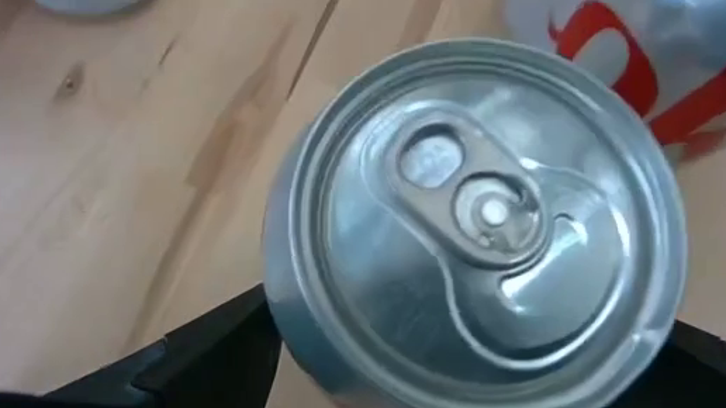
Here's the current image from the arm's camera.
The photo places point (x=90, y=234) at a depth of 173 millimeters.
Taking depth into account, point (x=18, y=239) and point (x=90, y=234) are 25 millimeters apart.
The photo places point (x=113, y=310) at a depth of 166 millimeters.
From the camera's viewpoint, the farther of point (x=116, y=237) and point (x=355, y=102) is point (x=116, y=237).
